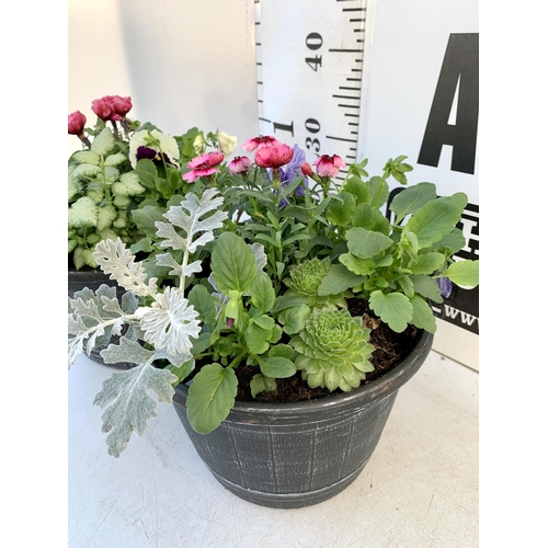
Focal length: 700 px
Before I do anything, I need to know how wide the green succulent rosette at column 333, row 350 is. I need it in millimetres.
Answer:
88 mm.
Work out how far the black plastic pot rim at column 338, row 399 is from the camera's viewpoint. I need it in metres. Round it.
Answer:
0.71 m.
